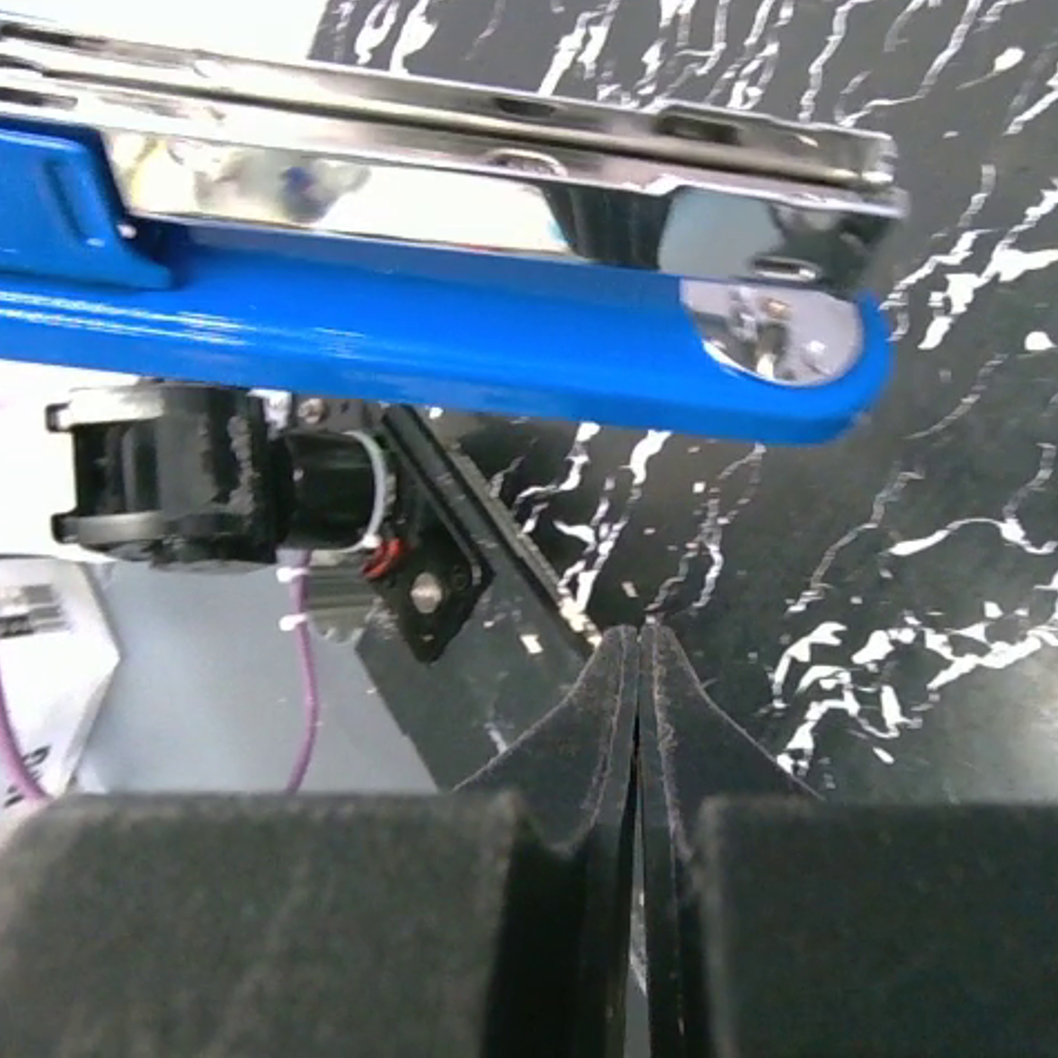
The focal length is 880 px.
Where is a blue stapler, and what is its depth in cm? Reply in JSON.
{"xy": [165, 212], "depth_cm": 9.7}
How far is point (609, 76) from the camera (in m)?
0.377
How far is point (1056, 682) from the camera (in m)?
0.261
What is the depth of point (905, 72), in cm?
29.2
